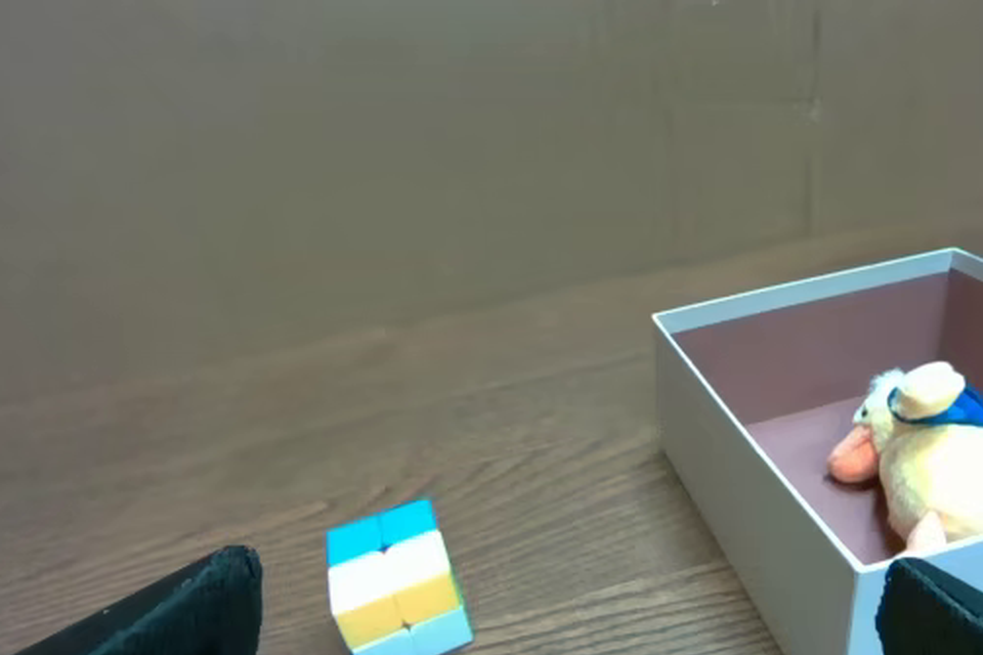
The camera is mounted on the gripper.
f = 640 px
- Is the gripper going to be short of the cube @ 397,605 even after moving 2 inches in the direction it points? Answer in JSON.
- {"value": true}
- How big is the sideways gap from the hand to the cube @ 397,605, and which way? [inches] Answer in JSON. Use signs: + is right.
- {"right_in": -2.9}
